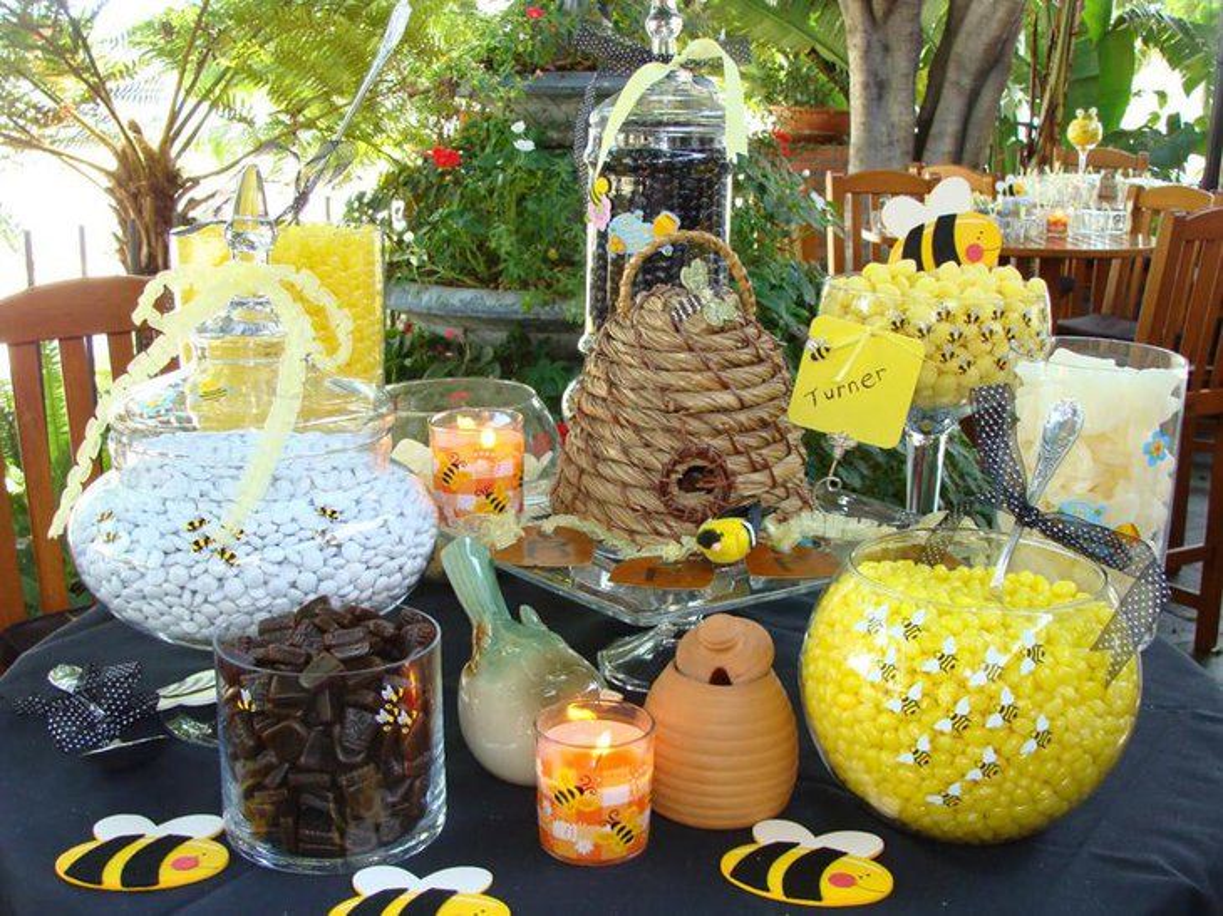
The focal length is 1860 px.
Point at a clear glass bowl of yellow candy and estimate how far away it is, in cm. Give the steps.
Position in the image: (967, 684)
Edges: (806, 637), (1128, 737)
Apparent size = sqrt((1128 - 806)**2 + (737 - 637)**2) = 337 px
True size ~ 21.4 cm
Depth = focal length * true size / apparent size = 1860 * 21.4 / 337 = 118.1 cm
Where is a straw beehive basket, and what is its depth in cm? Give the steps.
Position in the image: (679, 416)
Edges: (649, 543), (719, 241)
Apparent size = sqrt((719 - 649)**2 + (543 - 241)**2) = 310 px
True size ~ 24.0 cm
Depth = focal length * true size / apparent size = 1860 * 24.0 / 310 = 144.0 cm
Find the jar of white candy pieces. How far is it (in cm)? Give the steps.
Position in the image: (243, 476)
Edges: (233, 627), (257, 174)
Apparent size = sqrt((257 - 233)**2 + (627 - 174)**2) = 454 px
True size ~ 33.4 cm
Depth = focal length * true size / apparent size = 1860 * 33.4 / 454 = 136.8 cm
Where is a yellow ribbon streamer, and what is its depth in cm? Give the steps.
Position in the image: (180, 329)
Edges: (49, 533), (317, 278)
Apparent size = sqrt((317 - 49)**2 + (533 - 278)**2) = 370 px
True size ~ 27.0 cm
Depth = focal length * true size / apparent size = 1860 * 27.0 / 370 = 135.7 cm
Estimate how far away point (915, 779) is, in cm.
118.5
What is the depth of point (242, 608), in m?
1.351
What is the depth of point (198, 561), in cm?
134.4
